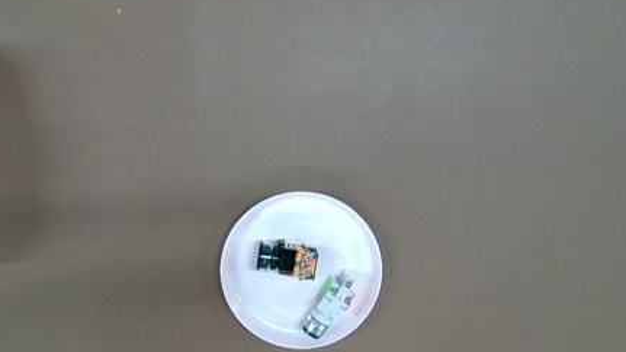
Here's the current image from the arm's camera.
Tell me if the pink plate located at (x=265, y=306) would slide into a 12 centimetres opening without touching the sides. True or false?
False
